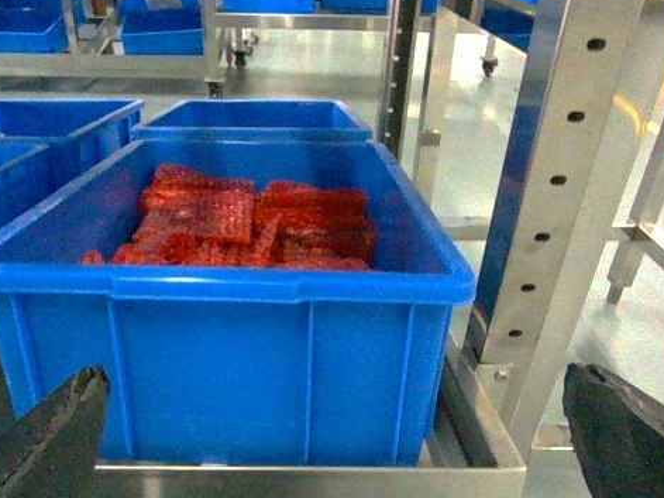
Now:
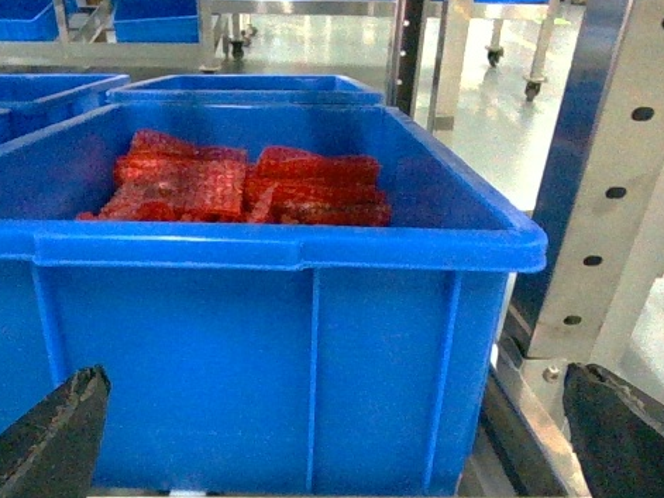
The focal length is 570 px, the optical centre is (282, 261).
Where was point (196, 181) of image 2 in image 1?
[212, 210]
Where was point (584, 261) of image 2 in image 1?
[521, 288]
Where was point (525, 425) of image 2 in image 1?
[473, 415]
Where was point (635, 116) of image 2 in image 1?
[552, 182]
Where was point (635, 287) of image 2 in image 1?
[564, 310]
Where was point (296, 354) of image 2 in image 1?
[297, 362]
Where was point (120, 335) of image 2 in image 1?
[168, 347]
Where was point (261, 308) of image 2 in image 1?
[271, 329]
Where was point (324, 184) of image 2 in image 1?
[321, 213]
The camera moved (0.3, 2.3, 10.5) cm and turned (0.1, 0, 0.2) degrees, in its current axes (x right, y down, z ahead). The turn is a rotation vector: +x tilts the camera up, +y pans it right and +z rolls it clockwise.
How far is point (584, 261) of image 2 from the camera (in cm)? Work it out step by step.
Match in image 1: (521, 288)
Lens distortion: small
With the camera's turn undone = (521, 288) rotated by (-0.1, 0, -0.2) degrees = (521, 288)
Parallax in x = 521 − 584 = -63 px
Pixels from centre = 521 − 282 = 239 px
Depth = (focal length × move right − pixels from centre × move ahead) / parallax = (570 × 0.3 − 239 × 10.5) / (-63) = (171 − 2509.5) / (-63) = -2338.5 / (-63) = 37.1 cm
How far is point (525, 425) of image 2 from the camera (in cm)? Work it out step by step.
Match in image 1: (473, 415)
Lens distortion: small
With the camera's turn undone = (473, 415) rotated by (-0.1, 0, -0.2) degrees = (474, 415)
Parallax in x = 474 − 525 = -51 px
Pixels from centre = 474 − 282 = 192 px
Depth = (focal length × move right − pixels from centre × move ahead) / parallax = (570 × 0.3 − 192 × 10.5) / (-51) = (171 − 2016) / (-51) = -1845 / (-51) = 36.2 cm
